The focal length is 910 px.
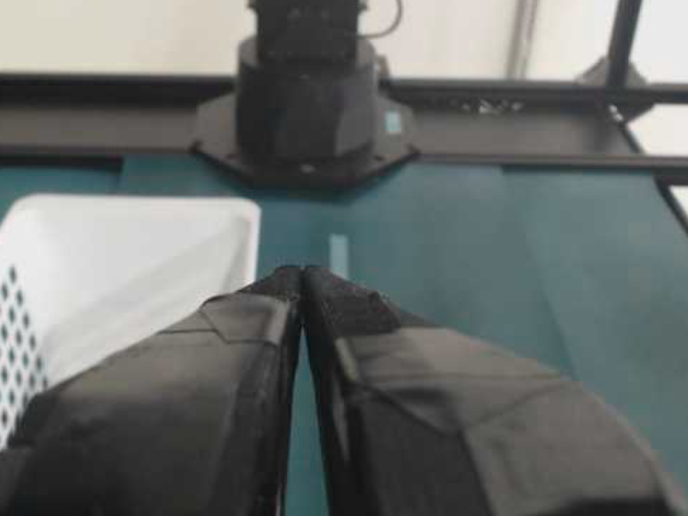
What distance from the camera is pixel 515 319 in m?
0.607

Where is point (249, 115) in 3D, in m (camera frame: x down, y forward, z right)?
(-0.116, 0.737, -0.077)

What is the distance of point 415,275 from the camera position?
2.108ft

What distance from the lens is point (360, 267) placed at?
0.645 meters

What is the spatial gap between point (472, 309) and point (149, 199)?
0.236 meters

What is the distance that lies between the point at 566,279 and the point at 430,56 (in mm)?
766

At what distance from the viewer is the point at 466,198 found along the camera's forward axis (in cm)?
73.2

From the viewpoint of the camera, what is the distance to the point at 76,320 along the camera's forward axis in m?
0.523

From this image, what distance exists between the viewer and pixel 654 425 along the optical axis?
527 millimetres

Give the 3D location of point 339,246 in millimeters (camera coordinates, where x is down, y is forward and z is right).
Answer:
(-8, 663, -4)

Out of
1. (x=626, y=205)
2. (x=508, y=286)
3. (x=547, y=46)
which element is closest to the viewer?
(x=508, y=286)

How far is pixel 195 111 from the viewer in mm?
830

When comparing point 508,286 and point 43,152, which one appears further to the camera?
point 43,152

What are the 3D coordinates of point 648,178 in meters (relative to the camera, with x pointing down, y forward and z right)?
(-0.068, 0.778, 0.260)

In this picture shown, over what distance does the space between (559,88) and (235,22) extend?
58.1cm

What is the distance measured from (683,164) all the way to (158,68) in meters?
0.809

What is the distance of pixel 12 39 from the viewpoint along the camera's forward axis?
129.0 centimetres

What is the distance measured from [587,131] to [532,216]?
0.545 feet

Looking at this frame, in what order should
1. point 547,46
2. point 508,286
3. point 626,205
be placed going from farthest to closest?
1. point 547,46
2. point 626,205
3. point 508,286

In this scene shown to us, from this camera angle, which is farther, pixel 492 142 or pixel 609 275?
pixel 492 142

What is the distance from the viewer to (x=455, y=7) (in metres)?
1.303

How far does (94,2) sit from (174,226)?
2.868 ft

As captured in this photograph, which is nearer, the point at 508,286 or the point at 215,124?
the point at 508,286
